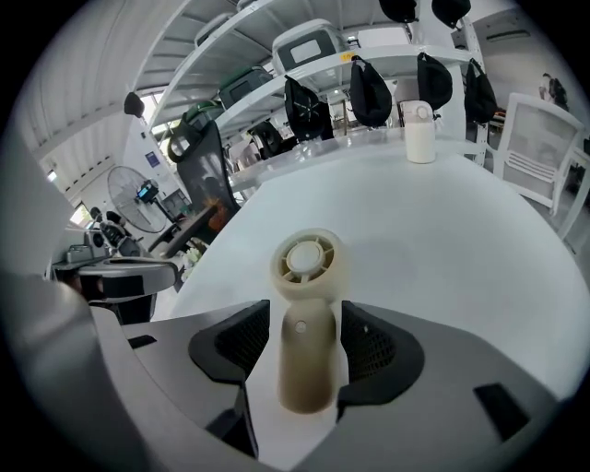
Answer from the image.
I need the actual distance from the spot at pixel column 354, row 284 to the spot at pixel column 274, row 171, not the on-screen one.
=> 72.8 centimetres.
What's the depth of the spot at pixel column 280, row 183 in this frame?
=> 43.7 centimetres.
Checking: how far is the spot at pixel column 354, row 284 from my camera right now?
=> 12.4 centimetres.
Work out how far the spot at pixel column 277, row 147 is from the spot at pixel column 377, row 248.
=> 156.0 centimetres.
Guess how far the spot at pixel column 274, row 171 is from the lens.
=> 70.7 centimetres.
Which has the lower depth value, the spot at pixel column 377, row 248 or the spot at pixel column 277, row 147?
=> The spot at pixel column 377, row 248.
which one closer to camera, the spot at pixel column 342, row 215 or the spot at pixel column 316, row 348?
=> The spot at pixel column 316, row 348.
